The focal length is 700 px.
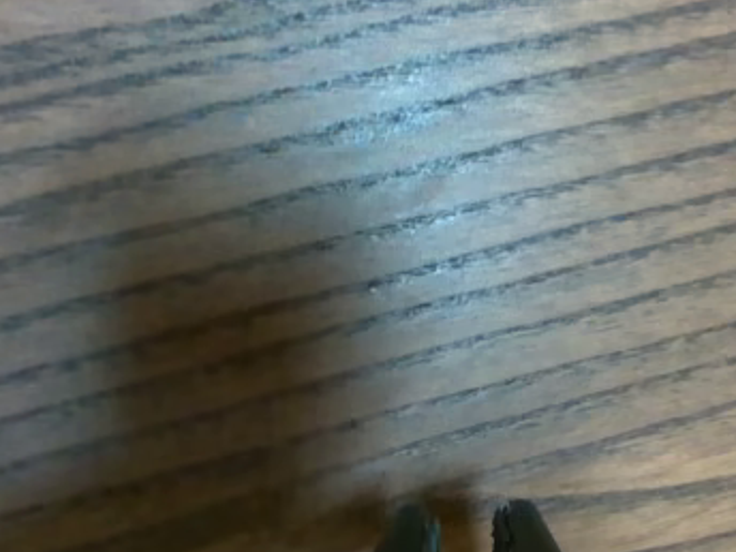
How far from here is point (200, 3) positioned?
0.104 meters

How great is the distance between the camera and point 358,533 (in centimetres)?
10.8

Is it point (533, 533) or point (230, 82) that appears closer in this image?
point (533, 533)

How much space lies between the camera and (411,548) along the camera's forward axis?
0.255ft

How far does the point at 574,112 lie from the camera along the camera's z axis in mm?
110

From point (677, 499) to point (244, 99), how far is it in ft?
0.315

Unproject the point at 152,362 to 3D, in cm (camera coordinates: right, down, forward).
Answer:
(-3.0, 1.3, 10.4)

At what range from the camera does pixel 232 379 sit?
105 millimetres

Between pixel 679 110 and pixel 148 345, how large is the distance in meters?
0.092

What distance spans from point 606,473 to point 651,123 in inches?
2.33

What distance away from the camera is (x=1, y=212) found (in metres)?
0.102

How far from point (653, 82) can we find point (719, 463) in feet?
0.219

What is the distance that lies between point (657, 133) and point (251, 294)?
0.071 m

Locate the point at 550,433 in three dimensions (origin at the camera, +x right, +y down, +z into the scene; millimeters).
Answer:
(30, 26, 111)

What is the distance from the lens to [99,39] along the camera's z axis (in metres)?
0.102

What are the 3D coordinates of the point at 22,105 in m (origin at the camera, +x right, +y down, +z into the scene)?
(-0.046, -0.023, 0.101)

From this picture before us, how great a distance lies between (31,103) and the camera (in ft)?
0.333

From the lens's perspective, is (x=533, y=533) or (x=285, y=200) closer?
(x=533, y=533)

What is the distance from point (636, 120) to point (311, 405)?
0.070 meters

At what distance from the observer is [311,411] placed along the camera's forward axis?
0.106 m

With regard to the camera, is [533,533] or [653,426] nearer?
[533,533]
